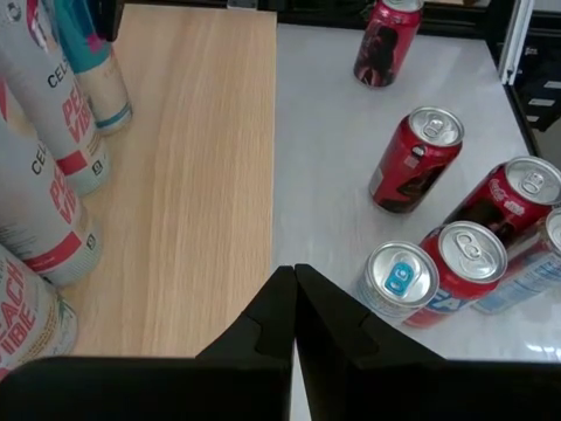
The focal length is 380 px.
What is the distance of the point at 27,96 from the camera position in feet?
0.610

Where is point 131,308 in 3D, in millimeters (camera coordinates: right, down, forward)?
(-94, 62, 231)

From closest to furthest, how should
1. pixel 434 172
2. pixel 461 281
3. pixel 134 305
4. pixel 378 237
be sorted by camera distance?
1. pixel 134 305
2. pixel 461 281
3. pixel 434 172
4. pixel 378 237

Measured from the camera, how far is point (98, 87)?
26.1 centimetres

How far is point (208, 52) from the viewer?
36.5 cm

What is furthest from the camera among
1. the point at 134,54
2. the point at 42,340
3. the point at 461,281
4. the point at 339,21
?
the point at 339,21

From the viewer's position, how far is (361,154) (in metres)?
0.513

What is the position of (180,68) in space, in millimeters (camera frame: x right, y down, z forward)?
(-94, -133, 349)

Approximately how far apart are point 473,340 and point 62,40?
44.8 cm

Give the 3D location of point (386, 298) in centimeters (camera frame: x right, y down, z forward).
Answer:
(7.5, 6.3, 27.6)

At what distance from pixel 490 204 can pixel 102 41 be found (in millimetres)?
361

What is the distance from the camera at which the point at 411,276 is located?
0.924 ft

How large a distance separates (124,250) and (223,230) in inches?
2.72

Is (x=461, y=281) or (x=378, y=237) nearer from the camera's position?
(x=461, y=281)

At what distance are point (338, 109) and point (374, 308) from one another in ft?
1.114

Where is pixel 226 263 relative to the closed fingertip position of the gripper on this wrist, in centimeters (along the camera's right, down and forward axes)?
(-3.9, 1.6, 14.4)

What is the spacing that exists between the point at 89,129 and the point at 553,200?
38.1cm

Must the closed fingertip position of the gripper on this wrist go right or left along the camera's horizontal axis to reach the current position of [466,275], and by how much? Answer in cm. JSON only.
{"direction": "right", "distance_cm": 14.2}

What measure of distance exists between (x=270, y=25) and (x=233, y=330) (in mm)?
394

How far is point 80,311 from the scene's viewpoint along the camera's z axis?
227mm

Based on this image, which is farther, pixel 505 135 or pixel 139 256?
pixel 505 135

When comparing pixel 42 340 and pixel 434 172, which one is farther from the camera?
pixel 434 172

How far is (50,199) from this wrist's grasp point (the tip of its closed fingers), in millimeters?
138

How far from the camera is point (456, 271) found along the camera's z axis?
0.995 feet

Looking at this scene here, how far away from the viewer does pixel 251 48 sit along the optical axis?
1.229 feet

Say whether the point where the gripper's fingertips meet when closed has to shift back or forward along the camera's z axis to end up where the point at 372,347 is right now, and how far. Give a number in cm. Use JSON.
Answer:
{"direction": "back", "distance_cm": 4.8}

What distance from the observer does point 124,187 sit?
10.86 inches
